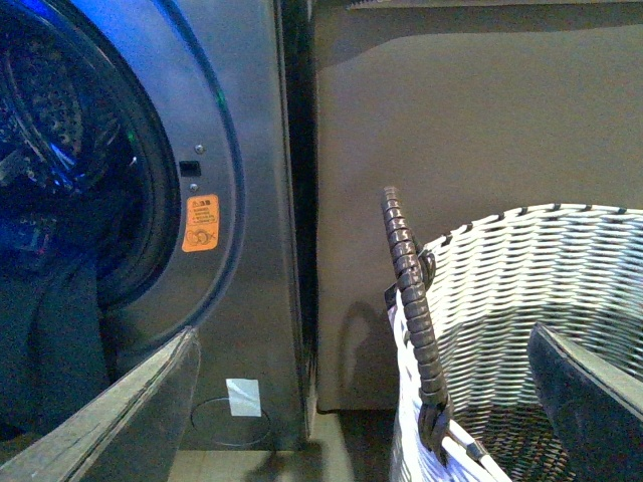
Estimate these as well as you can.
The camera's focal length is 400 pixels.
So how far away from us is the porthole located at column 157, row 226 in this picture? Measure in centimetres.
around 40.8 cm
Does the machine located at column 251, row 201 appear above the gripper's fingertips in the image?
yes
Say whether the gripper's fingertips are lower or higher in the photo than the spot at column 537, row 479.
higher
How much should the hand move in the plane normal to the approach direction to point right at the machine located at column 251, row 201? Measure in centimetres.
left 7.5 cm, down 8.3 cm
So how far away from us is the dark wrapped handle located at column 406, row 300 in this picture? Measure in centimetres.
around 19.6 cm
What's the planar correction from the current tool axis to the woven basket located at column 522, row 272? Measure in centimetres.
right 19.9 cm, down 16.1 cm
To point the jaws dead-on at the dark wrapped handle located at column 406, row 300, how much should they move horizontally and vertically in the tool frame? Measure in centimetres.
right 3.3 cm, down 5.2 cm
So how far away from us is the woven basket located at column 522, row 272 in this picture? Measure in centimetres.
around 41.2 cm
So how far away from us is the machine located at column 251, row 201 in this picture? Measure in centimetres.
around 37.8 cm
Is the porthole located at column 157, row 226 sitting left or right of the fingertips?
left
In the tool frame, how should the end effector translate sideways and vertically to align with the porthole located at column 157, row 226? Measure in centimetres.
left 17.7 cm, down 11.7 cm
